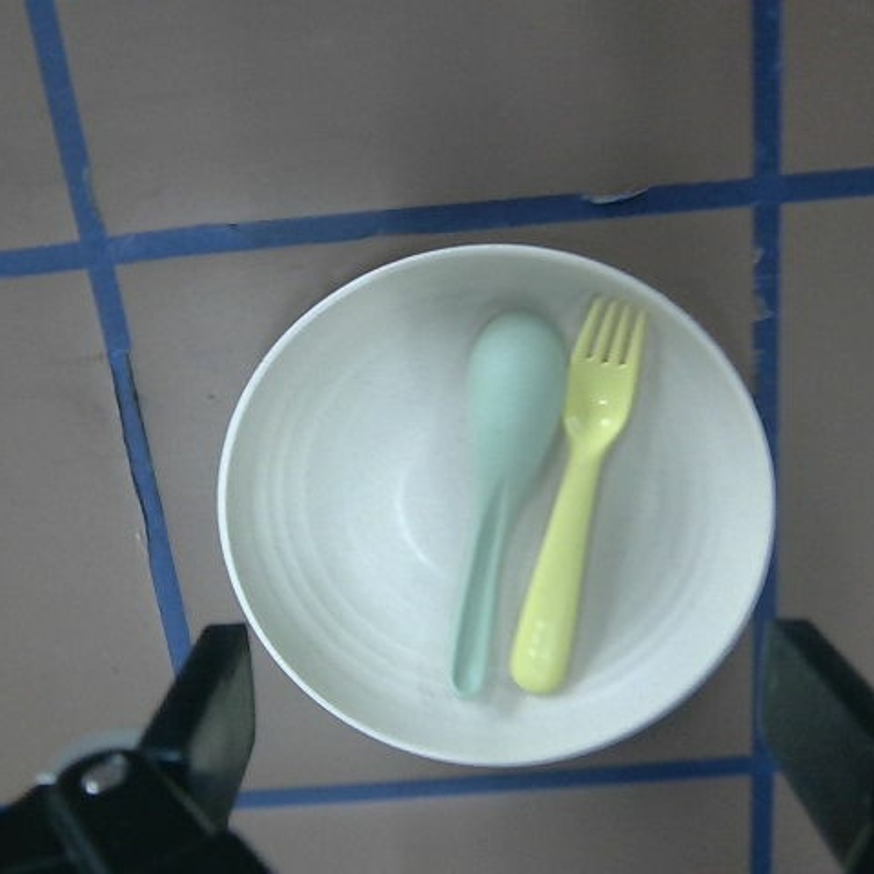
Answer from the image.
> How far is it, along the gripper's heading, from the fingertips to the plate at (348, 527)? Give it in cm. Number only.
17.2
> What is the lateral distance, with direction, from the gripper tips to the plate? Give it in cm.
left by 5.3
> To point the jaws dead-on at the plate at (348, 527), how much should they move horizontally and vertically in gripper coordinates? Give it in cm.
left by 5.3; down by 3.4
